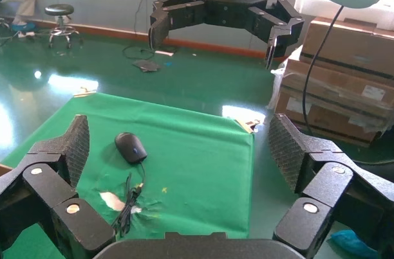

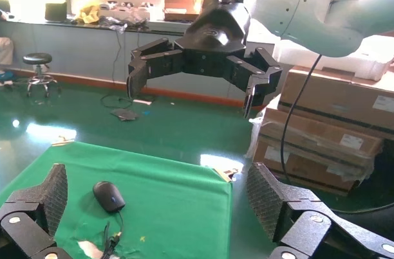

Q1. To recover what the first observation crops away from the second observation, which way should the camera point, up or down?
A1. Up.

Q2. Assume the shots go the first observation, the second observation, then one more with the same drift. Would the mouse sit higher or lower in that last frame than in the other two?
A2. Lower.

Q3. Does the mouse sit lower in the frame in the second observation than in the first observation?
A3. Yes.

